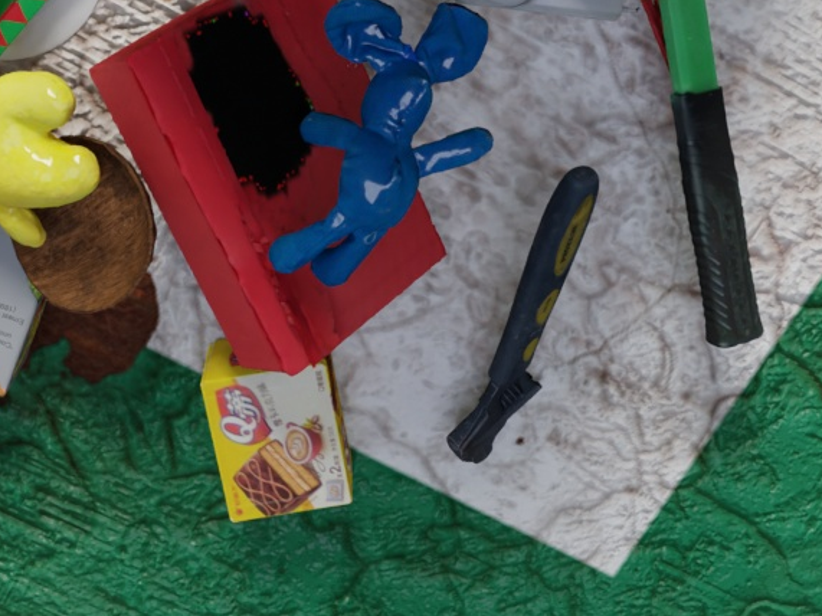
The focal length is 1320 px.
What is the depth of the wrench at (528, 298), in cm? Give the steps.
Opposite edges: (596, 172), (472, 463)
Physical size across the view ≈ 19.6 cm
Size in pixels = √((596 − 472)² + (463 − 172)²) = 316 px
Distance = focal length × physical size ÷ size in pixels = 1320 × 19.6 ÷ 316 = 81.9 cm
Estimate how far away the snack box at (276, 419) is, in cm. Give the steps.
Opposite edges: (230, 348), (231, 520)
Physical size across the view ≈ 11.4 cm
Size in pixels = √((231 − 230)² + (520 − 348)²) = 172 px
Distance = focal length × physical size ÷ size in pixels = 1320 × 11.4 ÷ 172 = 87.5 cm
